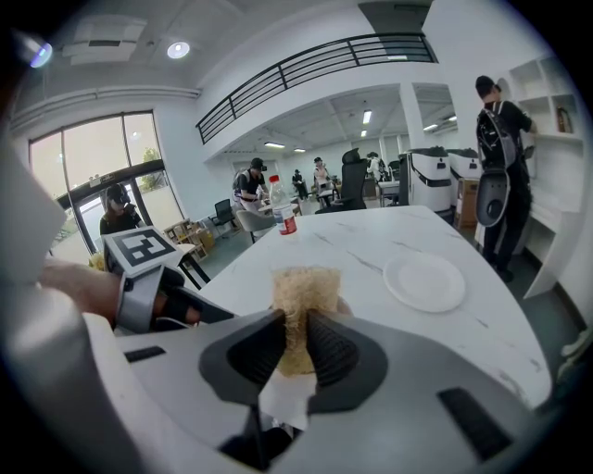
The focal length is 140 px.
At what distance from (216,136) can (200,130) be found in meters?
0.91

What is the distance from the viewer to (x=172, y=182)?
2760 millimetres

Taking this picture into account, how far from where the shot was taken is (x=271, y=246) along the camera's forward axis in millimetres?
490

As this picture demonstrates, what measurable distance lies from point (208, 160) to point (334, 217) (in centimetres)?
471.9

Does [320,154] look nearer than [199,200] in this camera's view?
No

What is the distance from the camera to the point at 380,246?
328 millimetres

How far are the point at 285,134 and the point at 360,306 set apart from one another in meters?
5.22

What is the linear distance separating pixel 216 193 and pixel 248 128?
221.1cm

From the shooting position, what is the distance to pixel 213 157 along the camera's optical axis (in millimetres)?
3449

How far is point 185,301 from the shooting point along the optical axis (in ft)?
0.33

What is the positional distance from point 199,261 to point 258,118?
3.39 metres

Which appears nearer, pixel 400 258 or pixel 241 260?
pixel 400 258

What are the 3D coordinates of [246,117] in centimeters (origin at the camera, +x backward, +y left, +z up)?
(-247.7, 120.9, 282.7)

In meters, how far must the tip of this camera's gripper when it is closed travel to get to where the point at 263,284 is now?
0.23

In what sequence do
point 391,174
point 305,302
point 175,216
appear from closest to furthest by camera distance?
point 305,302, point 391,174, point 175,216

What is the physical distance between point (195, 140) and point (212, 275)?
158.67 inches

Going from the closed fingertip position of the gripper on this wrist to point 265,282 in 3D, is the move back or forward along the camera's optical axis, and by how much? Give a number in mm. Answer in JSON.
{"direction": "forward", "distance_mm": 211}

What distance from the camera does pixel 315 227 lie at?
55.1cm

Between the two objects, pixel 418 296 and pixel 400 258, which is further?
pixel 400 258

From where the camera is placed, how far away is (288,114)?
2.33 m

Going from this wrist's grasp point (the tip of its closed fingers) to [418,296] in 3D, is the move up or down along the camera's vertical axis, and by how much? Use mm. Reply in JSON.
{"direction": "down", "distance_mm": 37}

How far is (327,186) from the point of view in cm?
323.4

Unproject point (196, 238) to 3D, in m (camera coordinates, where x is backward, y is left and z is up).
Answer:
(-2.538, 2.123, 0.033)

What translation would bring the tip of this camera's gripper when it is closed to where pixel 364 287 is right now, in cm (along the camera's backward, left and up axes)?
(-12.7, -12.7, -3.4)

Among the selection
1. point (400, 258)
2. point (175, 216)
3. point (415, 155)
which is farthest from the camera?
point (175, 216)

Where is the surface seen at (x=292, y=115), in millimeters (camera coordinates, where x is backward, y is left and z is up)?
(-2692, 153, 3002)

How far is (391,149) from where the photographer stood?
462.1 centimetres
